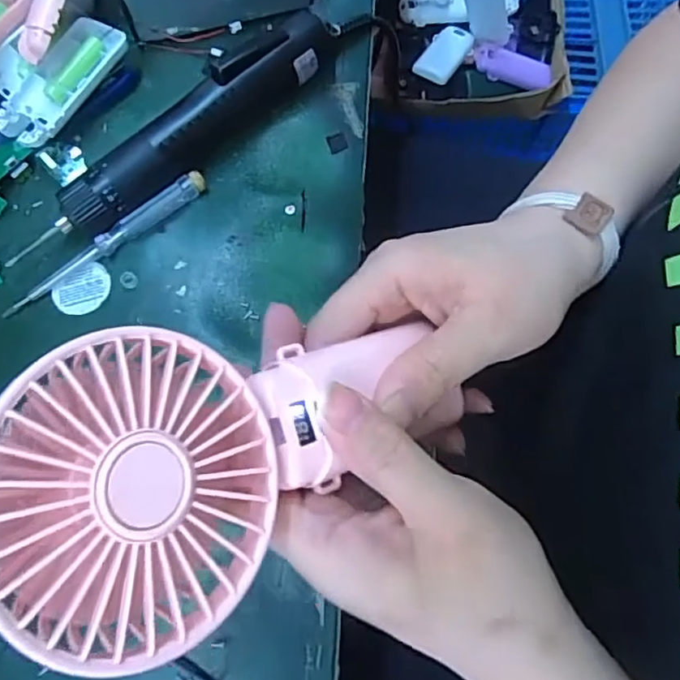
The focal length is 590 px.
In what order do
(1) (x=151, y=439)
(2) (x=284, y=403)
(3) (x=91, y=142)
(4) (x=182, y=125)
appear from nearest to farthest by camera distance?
(1) (x=151, y=439)
(2) (x=284, y=403)
(4) (x=182, y=125)
(3) (x=91, y=142)

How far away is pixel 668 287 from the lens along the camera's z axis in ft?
0.767

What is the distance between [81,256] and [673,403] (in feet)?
0.986

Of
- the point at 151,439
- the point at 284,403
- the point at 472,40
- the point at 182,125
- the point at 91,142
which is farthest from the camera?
the point at 472,40

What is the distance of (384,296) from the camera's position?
24.5cm

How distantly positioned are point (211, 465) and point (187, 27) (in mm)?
314

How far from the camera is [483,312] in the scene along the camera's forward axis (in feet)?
0.761

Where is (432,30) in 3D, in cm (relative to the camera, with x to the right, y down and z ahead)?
(11.5, -38.8, 69.6)

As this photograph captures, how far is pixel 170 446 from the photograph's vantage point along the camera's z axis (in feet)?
0.567

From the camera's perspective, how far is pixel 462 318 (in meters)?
0.235

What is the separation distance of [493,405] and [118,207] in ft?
0.747

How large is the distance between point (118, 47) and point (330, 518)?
0.998 ft

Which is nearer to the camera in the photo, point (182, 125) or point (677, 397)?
point (677, 397)

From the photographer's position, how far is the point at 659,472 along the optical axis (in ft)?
0.760

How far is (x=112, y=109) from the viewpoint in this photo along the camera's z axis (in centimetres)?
36.0

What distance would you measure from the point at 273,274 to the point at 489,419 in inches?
5.78

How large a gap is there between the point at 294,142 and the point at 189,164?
2.77 inches

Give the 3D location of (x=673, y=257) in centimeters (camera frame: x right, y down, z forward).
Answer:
(12.4, -3.3, 23.3)

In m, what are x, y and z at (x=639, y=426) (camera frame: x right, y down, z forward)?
(0.110, 0.030, 0.241)

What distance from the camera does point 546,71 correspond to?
696 mm

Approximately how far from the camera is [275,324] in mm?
238

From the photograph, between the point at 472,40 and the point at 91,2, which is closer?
the point at 91,2

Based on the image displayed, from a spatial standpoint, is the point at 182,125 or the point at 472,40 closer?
the point at 182,125
